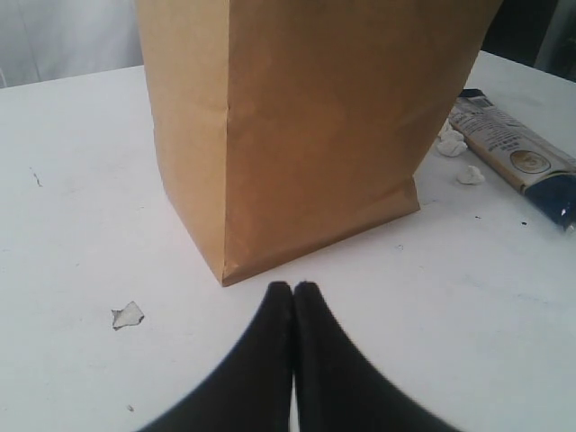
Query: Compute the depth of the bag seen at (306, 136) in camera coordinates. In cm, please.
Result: The bag seen at (306, 136) has a depth from the camera of 27.9 cm.
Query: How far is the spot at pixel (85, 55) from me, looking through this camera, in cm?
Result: Seen from the camera, the spot at pixel (85, 55) lies at a depth of 70.8 cm.
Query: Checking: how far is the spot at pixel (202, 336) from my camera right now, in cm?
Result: The depth at the spot at pixel (202, 336) is 29.7 cm.
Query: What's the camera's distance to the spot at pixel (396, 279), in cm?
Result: Looking through the camera, the spot at pixel (396, 279) is about 34.7 cm away.
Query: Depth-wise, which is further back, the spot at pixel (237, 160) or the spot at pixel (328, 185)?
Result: Of the spot at pixel (237, 160) and the spot at pixel (328, 185), the one sitting further away is the spot at pixel (328, 185).
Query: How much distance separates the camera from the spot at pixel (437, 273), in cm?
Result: The camera is separated from the spot at pixel (437, 273) by 35.4 cm.
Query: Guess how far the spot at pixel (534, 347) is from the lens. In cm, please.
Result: Seen from the camera, the spot at pixel (534, 347) lies at a depth of 29.7 cm.
